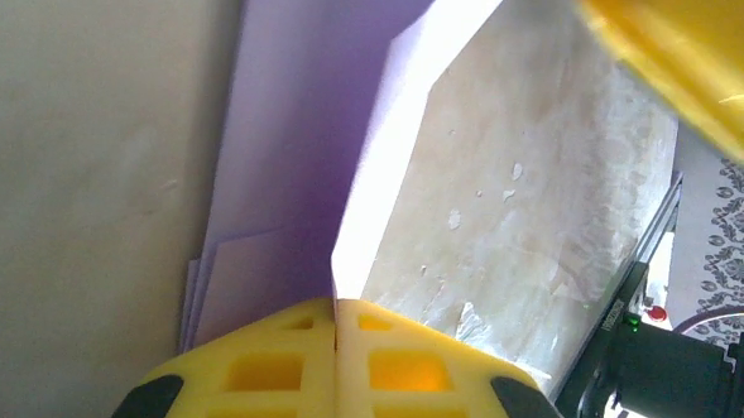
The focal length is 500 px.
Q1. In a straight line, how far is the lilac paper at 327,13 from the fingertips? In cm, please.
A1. 5.9 centimeters

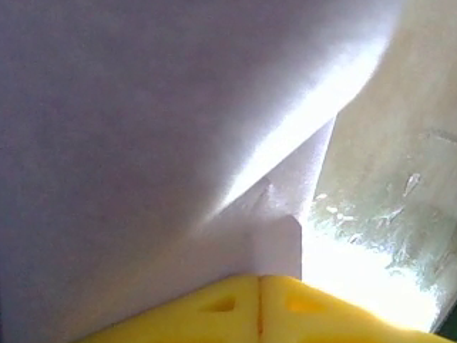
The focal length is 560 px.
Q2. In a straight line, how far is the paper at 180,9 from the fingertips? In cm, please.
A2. 5.6 centimeters

